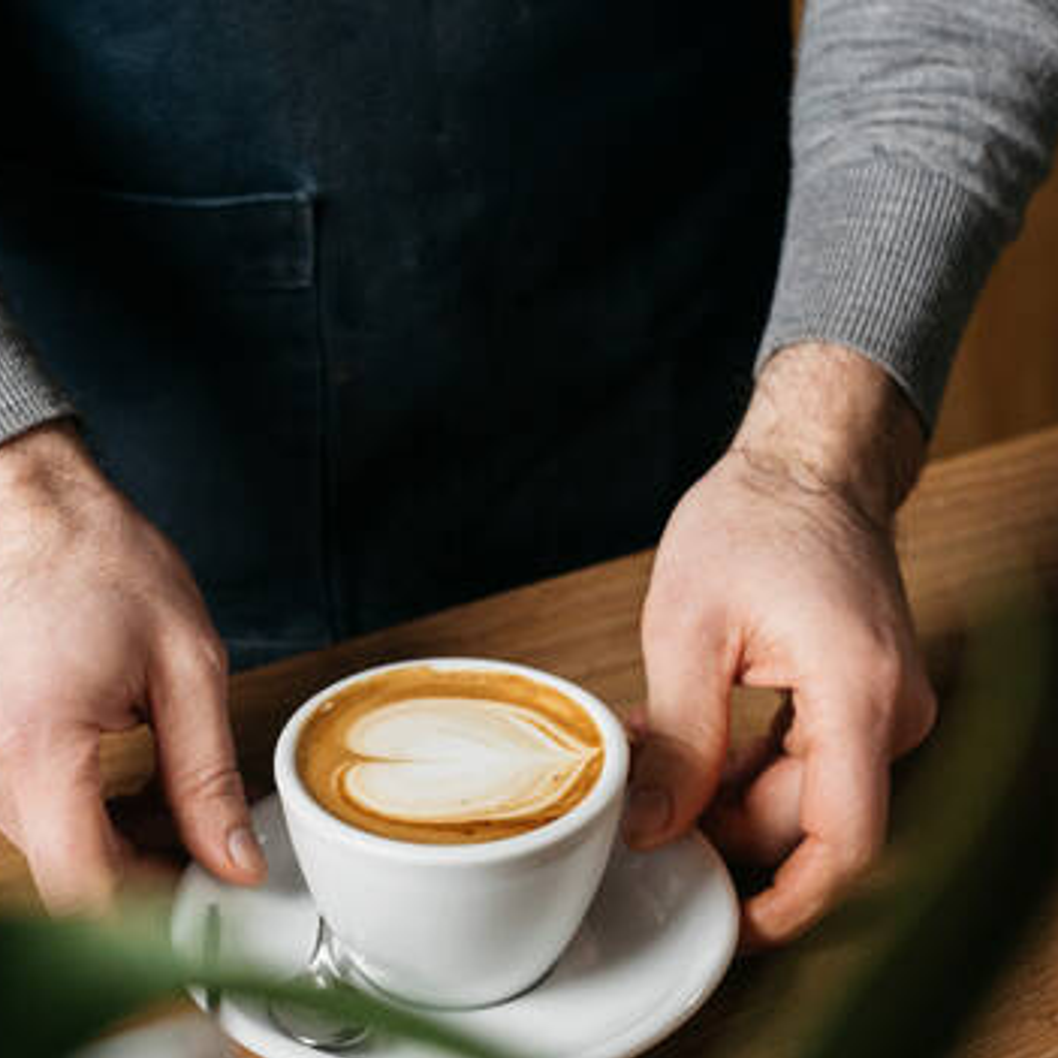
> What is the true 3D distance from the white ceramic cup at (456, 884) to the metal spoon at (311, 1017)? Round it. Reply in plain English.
5cm
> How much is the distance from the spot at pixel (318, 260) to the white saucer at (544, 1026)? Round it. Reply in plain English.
Close to 44cm.
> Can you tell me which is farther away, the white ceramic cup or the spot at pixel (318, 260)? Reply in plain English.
the spot at pixel (318, 260)
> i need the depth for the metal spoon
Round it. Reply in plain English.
Close to 87cm.
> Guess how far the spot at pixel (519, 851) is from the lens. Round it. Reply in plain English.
Looks like 88cm.
